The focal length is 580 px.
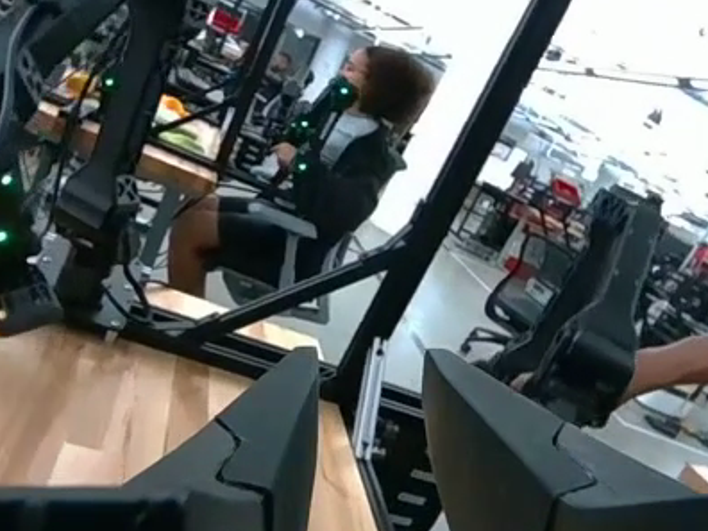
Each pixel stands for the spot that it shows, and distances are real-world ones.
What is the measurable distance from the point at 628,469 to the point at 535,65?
67.4 centimetres

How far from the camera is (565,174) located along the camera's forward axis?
16.397 ft

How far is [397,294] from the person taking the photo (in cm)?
74.2

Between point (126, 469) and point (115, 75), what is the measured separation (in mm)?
372

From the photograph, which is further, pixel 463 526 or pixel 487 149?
pixel 487 149

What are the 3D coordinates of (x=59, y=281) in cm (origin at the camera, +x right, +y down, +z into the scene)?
(-34.7, 1.9, 66.5)

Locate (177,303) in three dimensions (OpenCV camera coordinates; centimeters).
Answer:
(-24.1, 5.1, 77.9)

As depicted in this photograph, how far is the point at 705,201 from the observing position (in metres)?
4.657

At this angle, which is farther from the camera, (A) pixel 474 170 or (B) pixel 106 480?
(A) pixel 474 170

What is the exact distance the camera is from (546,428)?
0.241 ft

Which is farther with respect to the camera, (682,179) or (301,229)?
(682,179)

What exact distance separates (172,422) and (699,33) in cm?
502.8

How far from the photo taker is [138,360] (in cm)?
66.8

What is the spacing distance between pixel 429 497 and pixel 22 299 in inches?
25.34

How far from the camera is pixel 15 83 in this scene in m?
0.413

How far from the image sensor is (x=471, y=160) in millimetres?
692

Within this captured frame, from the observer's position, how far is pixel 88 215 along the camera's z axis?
0.622 m
